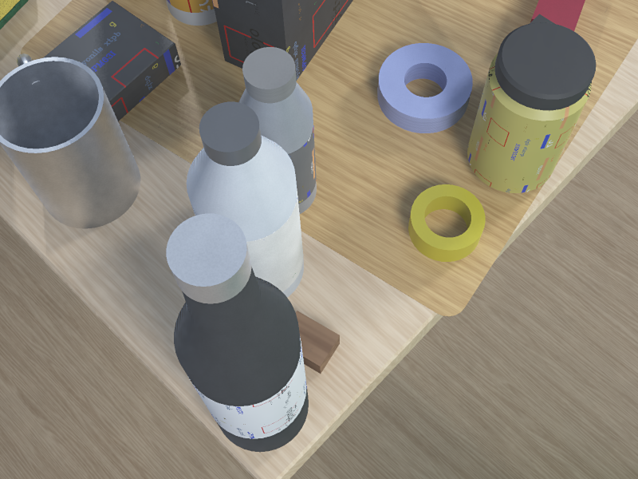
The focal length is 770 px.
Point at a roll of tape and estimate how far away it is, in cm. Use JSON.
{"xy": [421, 108], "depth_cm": 56.9}
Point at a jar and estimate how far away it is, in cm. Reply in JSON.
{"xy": [529, 106], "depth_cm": 46.5}
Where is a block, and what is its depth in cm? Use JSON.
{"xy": [316, 342], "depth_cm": 49.4}
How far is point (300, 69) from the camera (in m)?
0.600
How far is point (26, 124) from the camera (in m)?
0.524
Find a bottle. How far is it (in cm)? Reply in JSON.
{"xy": [250, 191], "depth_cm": 40.4}
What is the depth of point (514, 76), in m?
0.461
